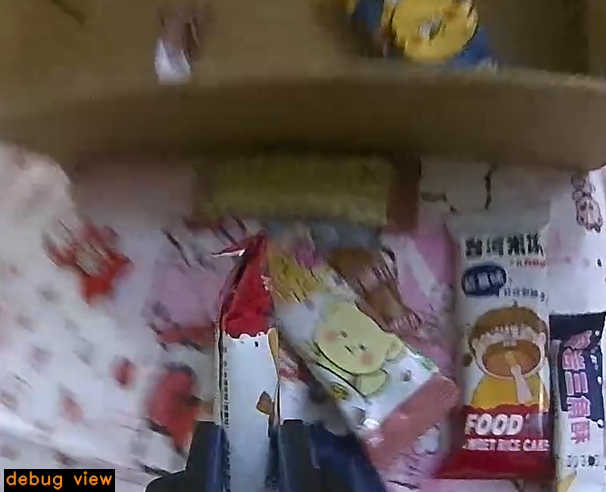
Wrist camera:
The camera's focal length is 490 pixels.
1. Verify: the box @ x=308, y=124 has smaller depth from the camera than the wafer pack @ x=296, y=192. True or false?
True.
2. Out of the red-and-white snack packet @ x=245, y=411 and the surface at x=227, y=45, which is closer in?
The red-and-white snack packet @ x=245, y=411.
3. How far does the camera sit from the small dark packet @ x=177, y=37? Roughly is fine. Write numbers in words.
Twenty-four centimetres.
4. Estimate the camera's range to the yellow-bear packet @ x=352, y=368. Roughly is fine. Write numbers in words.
Sixteen centimetres.
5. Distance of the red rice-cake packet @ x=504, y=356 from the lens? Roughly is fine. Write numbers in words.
Sixteen centimetres.
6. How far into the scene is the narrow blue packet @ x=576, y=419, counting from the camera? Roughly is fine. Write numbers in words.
Fourteen centimetres.
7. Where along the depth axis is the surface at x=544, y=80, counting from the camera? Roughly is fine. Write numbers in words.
Twelve centimetres.
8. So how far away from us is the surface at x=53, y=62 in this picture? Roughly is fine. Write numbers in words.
Twenty-four centimetres.
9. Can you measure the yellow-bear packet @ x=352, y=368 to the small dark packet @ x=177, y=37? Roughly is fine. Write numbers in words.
Nineteen centimetres.
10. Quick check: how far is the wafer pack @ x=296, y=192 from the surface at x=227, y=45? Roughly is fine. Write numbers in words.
Ten centimetres.
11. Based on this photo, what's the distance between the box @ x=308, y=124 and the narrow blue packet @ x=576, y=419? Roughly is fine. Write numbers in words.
Fourteen centimetres.
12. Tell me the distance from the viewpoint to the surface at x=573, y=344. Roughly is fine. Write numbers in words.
Fifteen centimetres.
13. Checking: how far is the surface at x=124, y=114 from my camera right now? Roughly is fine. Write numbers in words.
Seventeen centimetres.
